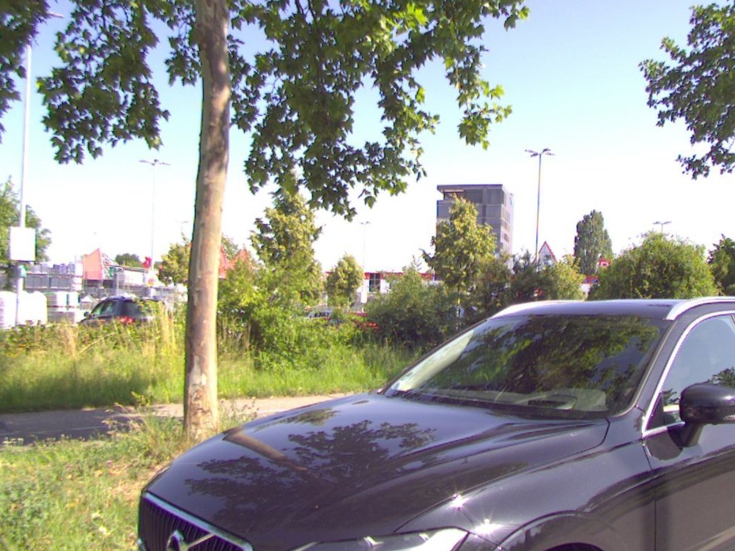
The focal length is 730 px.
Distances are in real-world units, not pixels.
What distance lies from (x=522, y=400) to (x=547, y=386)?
0.23 metres

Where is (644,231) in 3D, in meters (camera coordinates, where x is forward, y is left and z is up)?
(22.43, -8.69, 1.33)

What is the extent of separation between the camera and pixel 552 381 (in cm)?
439

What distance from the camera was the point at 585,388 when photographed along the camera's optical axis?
13.9 ft

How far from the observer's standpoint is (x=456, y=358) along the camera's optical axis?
417 centimetres

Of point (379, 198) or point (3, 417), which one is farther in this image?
point (3, 417)

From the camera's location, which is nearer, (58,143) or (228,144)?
(228,144)

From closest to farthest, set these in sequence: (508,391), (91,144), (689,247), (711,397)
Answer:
(711,397)
(508,391)
(91,144)
(689,247)

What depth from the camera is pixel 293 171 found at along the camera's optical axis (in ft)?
32.1

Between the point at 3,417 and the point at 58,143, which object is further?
the point at 3,417

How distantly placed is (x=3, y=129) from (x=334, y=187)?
3.58 metres

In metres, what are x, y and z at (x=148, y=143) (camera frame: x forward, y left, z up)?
(8.34, 2.41, 1.40)

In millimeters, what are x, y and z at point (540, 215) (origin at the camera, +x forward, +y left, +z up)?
(48862, -11718, 3904)

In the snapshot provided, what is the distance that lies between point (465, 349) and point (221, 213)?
2.89 meters

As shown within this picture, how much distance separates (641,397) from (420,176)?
15.3 ft

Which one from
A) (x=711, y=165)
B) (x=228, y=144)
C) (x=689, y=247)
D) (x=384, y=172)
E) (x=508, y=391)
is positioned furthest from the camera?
(x=689, y=247)

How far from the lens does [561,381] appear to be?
171 inches

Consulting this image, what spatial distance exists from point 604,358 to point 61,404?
937 centimetres

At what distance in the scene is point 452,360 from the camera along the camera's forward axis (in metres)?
4.15

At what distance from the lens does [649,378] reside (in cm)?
297

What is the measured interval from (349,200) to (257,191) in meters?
1.82

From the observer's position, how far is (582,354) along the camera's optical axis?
4366 millimetres

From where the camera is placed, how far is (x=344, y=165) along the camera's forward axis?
8859 mm
